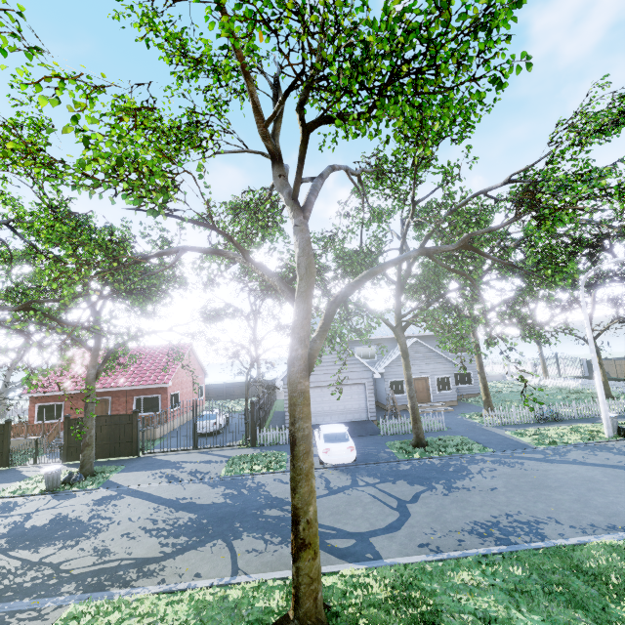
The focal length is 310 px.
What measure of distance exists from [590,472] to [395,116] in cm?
1482

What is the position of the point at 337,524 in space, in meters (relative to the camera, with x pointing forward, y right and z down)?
(9.48, 0.76, 6.44)

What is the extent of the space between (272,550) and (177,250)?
8.74m

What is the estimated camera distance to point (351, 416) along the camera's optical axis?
2080 centimetres

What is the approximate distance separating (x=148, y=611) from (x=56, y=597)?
8.98 feet

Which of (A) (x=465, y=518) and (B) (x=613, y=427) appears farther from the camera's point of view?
(B) (x=613, y=427)

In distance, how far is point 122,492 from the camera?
1320 cm

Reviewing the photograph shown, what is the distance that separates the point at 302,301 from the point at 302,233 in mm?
1504

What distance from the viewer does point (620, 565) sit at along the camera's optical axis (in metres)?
6.83

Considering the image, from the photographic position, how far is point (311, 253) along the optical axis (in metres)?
6.76

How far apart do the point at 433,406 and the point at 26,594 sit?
24.1m

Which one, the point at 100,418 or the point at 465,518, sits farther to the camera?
the point at 100,418

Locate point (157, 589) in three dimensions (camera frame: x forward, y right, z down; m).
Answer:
(7.21, -3.57, 6.38)

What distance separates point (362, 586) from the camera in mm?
6668

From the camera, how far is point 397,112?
4793 mm

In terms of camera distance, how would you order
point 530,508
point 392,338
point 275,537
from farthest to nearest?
1. point 392,338
2. point 530,508
3. point 275,537

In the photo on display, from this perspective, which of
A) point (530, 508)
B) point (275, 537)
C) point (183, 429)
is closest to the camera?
point (275, 537)

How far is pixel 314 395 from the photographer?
20875 mm

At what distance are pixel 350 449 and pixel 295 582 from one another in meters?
8.70

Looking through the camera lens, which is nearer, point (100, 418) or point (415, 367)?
point (100, 418)

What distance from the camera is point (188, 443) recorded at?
19.8 metres

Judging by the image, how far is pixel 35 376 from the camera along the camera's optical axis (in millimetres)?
7230

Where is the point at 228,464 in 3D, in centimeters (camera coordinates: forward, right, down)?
(1569, -424, 762)
